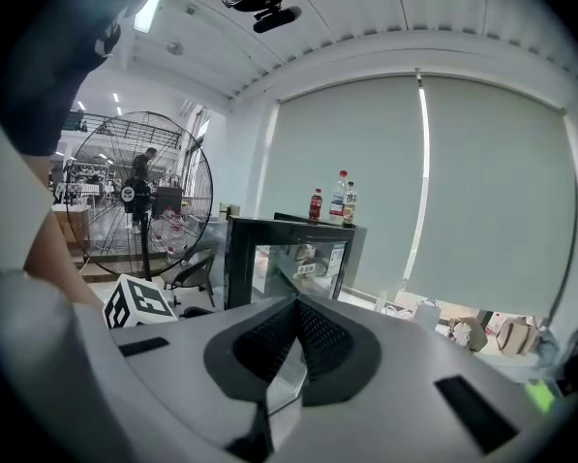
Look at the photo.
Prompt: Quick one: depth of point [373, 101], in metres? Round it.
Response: 0.94 metres

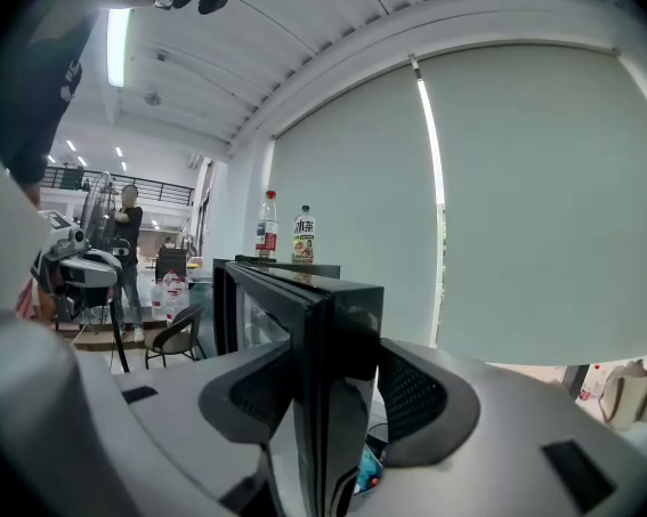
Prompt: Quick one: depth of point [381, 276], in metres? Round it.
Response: 0.95 metres

